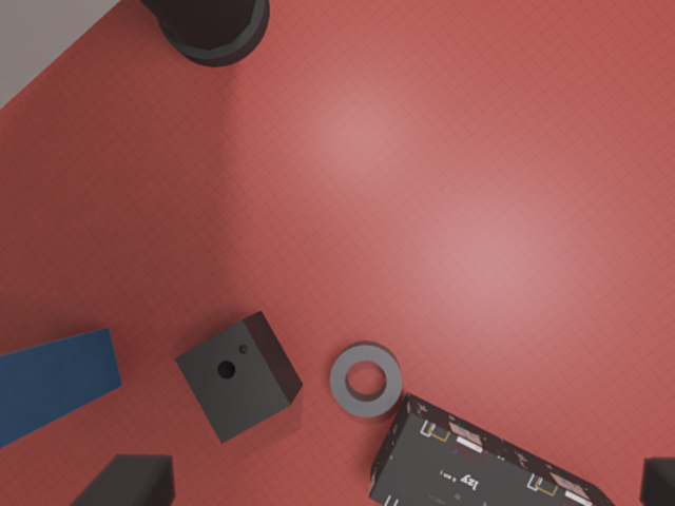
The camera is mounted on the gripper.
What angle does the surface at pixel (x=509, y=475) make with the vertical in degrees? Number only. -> 90
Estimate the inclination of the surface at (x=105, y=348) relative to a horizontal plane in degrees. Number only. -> 90
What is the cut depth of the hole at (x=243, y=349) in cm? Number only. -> 0.6
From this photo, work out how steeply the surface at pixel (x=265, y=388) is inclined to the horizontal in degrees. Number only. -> 0
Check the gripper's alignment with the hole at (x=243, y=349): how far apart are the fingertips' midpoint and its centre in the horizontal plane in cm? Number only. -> 10.8
